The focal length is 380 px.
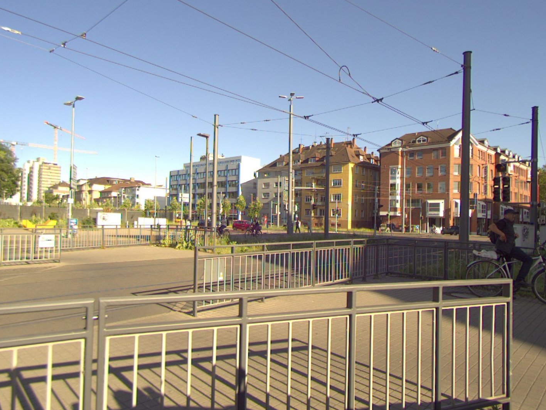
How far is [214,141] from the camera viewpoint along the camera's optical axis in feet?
63.4

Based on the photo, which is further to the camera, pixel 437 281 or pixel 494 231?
pixel 437 281

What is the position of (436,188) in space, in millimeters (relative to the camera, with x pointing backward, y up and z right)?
(-76001, 3065, 32088)

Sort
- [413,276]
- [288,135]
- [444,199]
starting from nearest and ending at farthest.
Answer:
1. [413,276]
2. [288,135]
3. [444,199]

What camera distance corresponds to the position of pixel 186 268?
406 inches

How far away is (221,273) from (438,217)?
79209mm

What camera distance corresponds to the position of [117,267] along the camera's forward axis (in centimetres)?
992

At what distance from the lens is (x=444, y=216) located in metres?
74.6

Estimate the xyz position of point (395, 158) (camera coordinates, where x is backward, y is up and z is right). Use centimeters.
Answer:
(-8031, 922, 2552)

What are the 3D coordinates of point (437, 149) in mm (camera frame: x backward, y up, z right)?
(-76136, 10363, 32282)

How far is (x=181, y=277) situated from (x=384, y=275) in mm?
4950

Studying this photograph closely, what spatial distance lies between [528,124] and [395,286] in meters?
13.6

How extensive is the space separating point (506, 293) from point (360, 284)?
107 inches

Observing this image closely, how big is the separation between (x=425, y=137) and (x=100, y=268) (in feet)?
261

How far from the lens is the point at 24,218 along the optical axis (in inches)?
1595

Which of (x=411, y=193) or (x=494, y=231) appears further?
(x=411, y=193)

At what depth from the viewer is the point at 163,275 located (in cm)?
879

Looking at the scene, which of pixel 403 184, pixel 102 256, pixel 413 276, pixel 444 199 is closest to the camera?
pixel 413 276

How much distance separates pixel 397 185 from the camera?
80.7 meters

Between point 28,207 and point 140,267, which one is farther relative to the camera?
point 28,207

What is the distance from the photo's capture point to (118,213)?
47.0 meters

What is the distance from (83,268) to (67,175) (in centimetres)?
1761

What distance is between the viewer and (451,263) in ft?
35.0
